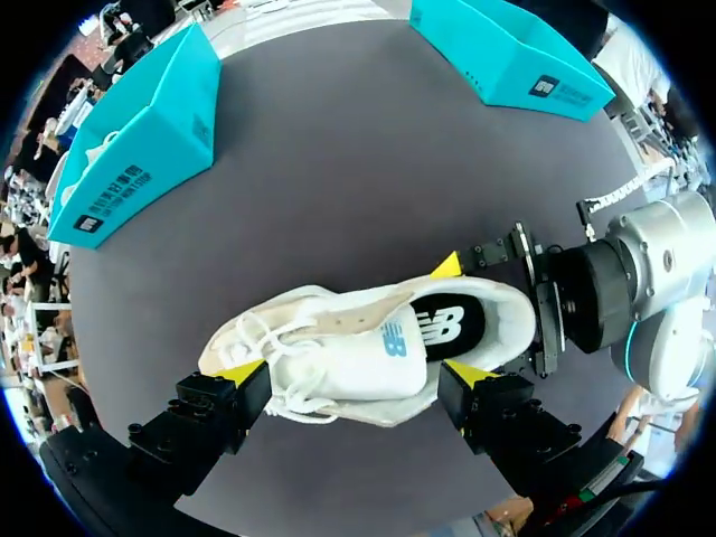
Pick the farther one: the spot at pixel (519, 397) or the spot at pixel (528, 113).
=> the spot at pixel (528, 113)
Pick the farther one: the spot at pixel (499, 252) or the spot at pixel (178, 238).
=> the spot at pixel (178, 238)
Compute the depth of the spot at pixel (450, 99) in camera coordinates. I need it in inches. No need to be exact.
=> 10in
